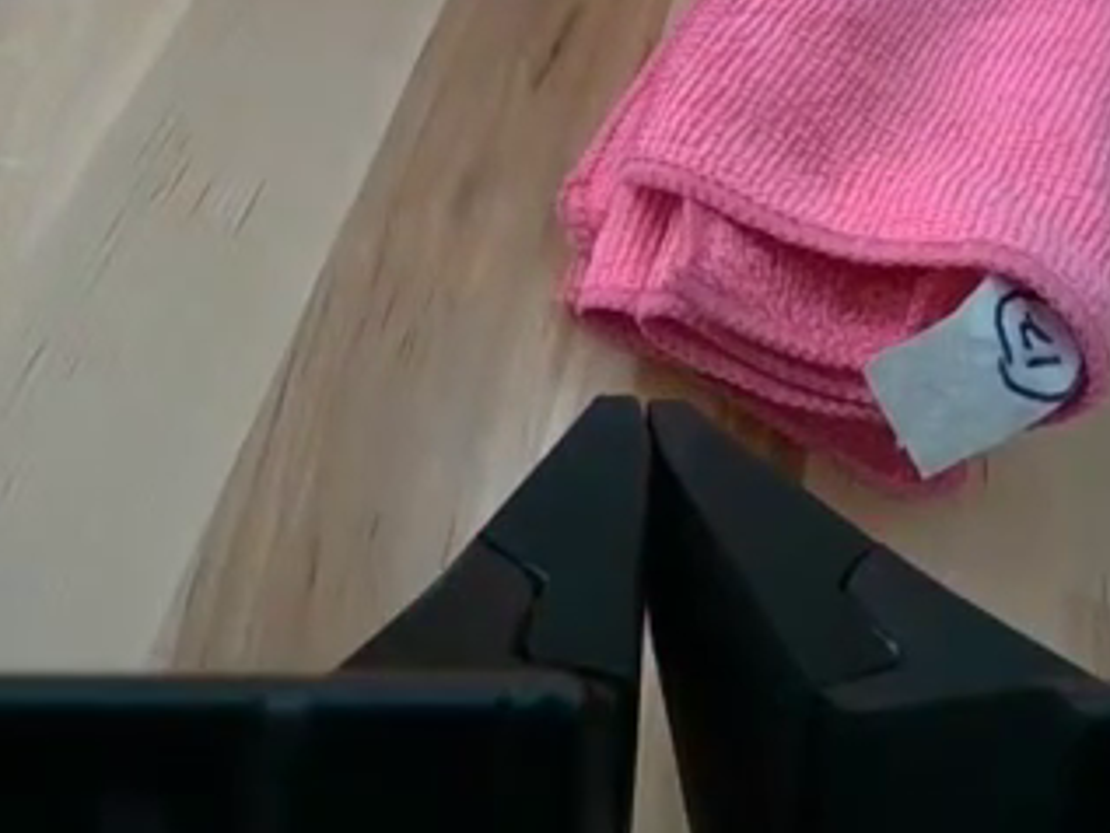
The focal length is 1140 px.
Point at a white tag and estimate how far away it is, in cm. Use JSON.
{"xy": [982, 376], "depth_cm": 16.9}
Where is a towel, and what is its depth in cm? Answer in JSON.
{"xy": [866, 145], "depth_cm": 18.6}
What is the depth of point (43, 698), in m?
0.03
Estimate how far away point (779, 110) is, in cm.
18.6
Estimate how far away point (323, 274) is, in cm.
19.3
